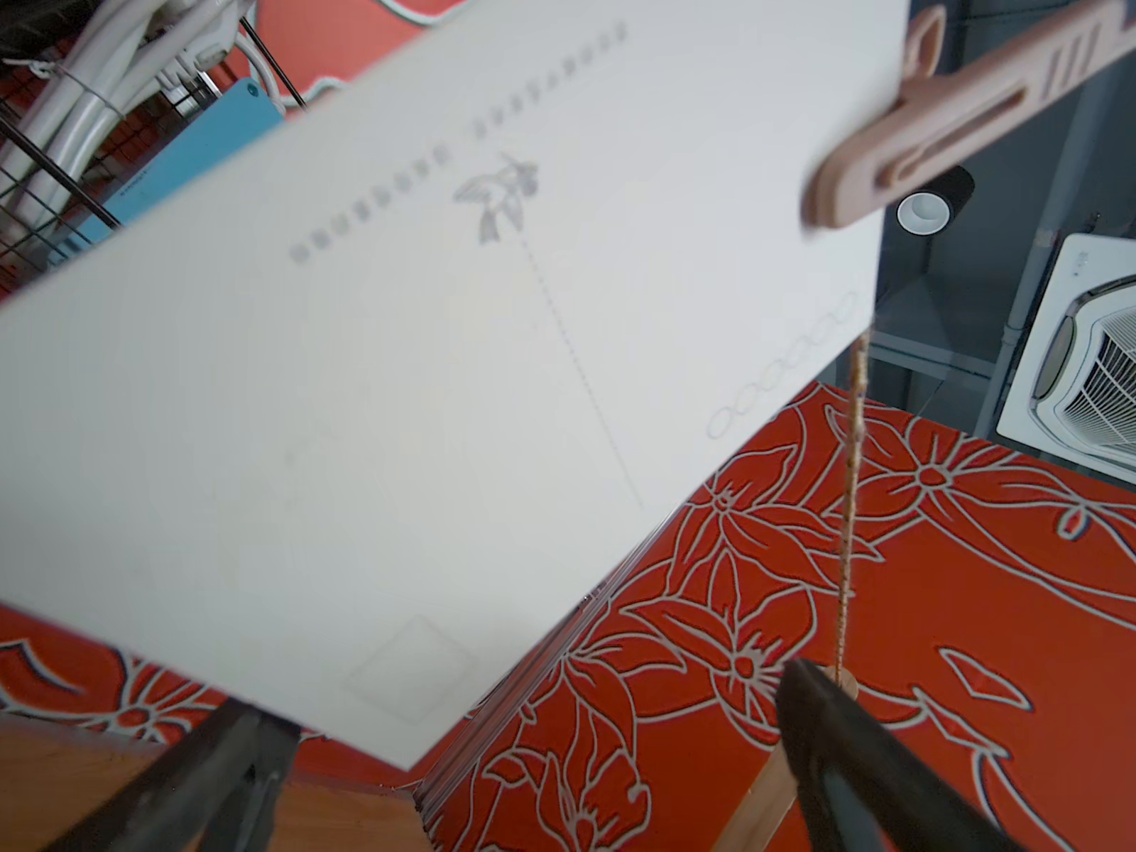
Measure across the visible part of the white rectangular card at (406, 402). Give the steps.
True size ≈ 14.4 cm
Endpoints: (70, 625), (899, 76)
Apparent size = sqrt((899 - 70)^2 + (625 - 76)^2) = 994 px
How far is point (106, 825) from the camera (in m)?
0.059
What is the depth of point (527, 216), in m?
0.063
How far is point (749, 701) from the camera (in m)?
0.651
